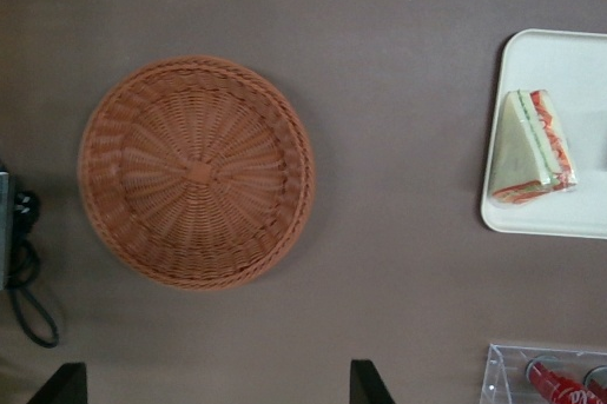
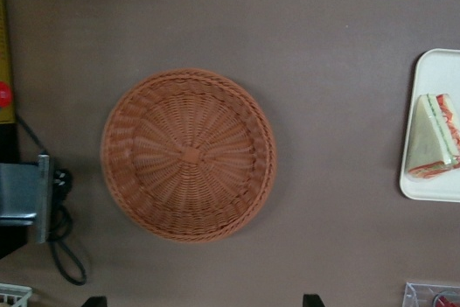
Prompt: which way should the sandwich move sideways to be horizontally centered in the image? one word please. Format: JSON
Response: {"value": "left"}

